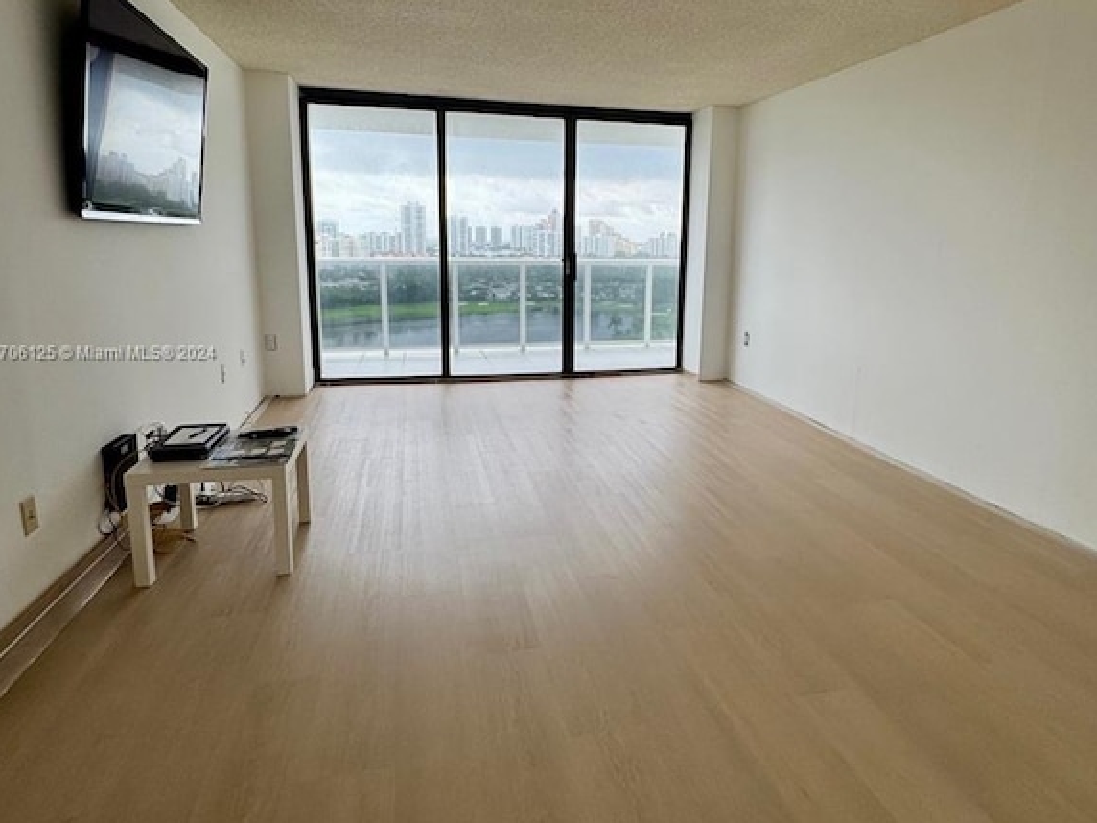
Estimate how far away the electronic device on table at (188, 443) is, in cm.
221.3
